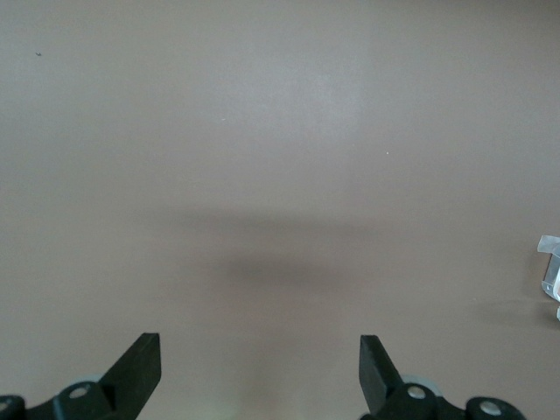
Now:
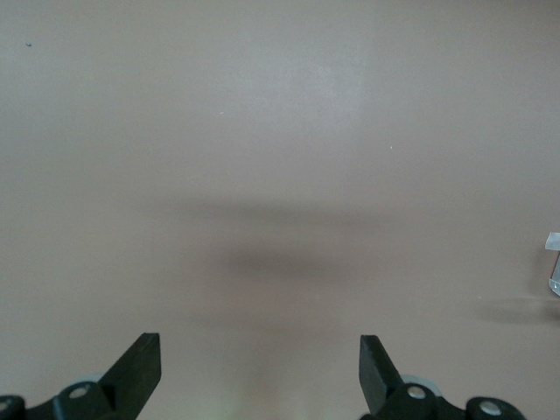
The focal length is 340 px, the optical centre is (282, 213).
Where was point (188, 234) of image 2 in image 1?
[190, 236]
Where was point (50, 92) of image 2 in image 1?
[58, 99]
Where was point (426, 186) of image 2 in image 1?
[422, 191]
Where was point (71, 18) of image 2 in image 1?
[80, 29]
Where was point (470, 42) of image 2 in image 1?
[462, 52]
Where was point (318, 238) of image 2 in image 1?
[316, 241]
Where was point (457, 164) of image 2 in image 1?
[451, 169]
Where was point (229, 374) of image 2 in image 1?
[229, 376]
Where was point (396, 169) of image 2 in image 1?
[393, 174]
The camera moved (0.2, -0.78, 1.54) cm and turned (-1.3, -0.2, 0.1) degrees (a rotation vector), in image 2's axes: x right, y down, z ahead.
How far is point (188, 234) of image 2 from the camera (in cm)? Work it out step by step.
In image 1: (190, 236)
Lens distortion: small
Without the rotation = (190, 236) rotated by (1.3, 0.2, -0.1) degrees = (191, 228)
Shift in y = 228 − 234 = -6 px, too small to triangulate
Depth ≈ 57.5 cm
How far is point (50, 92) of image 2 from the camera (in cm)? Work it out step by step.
In image 1: (58, 99)
Lens distortion: small
Without the rotation = (58, 99) rotated by (1.3, 0.2, -0.1) degrees = (58, 91)
Shift in x = 58 − 50 = 8 px, too small to triangulate
Depth ≈ 53.3 cm
